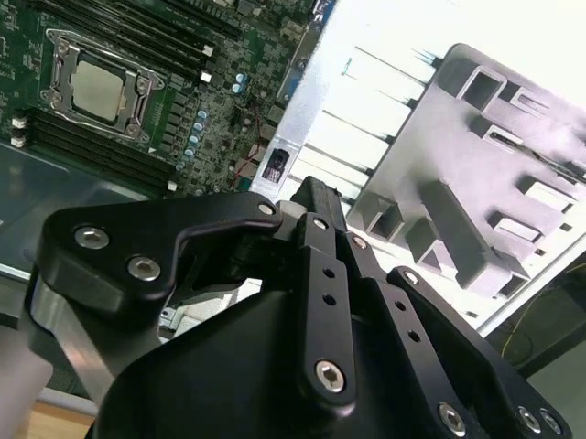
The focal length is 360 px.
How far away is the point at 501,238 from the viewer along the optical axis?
0.41 m

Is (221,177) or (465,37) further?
(221,177)

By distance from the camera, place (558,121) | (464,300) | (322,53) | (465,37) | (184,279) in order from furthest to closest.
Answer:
(464,300) > (558,121) > (465,37) > (322,53) > (184,279)

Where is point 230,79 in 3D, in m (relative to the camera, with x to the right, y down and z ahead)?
(-0.054, -0.121, 0.318)

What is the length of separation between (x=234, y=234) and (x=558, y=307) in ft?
6.29

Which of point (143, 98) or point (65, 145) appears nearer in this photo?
point (143, 98)

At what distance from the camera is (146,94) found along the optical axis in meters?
0.32

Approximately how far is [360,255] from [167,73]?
0.27 m

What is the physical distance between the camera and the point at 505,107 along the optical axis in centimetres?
33.3

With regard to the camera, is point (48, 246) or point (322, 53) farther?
point (322, 53)

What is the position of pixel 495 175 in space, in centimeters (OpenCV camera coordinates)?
(20.9, -4.3, 36.9)

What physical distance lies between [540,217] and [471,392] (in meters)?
0.38

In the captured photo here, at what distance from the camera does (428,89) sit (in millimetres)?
330

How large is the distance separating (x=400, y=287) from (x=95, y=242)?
8.9cm

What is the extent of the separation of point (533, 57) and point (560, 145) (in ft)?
0.31

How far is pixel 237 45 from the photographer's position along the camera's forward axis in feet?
0.99

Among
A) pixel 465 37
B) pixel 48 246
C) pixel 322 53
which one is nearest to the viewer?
pixel 48 246

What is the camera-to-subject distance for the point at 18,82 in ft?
1.07

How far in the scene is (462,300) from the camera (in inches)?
18.65

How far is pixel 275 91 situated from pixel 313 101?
157 mm

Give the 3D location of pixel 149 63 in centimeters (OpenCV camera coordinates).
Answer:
(-12.3, -13.3, 31.2)

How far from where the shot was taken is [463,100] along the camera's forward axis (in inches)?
12.88

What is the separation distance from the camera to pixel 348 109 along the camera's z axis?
1.138 ft
